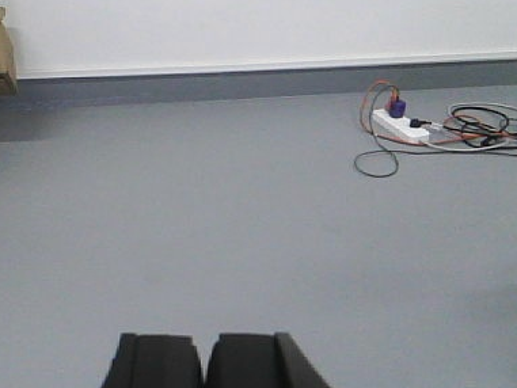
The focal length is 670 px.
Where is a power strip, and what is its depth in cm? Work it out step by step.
Pixel: (399, 128)
Opposite edges: (372, 117), (429, 137)
Apparent span = √((429 - 372)² + (137 - 117)²) = 60 px
Physical span ≈ 19.7 cm
Depth = focal length · physical span / apparent span = 670 · 19.7 / 60 = 220.0 cm
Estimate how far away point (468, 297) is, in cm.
153.9
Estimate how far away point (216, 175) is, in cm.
197.3
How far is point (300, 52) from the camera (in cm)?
236.2
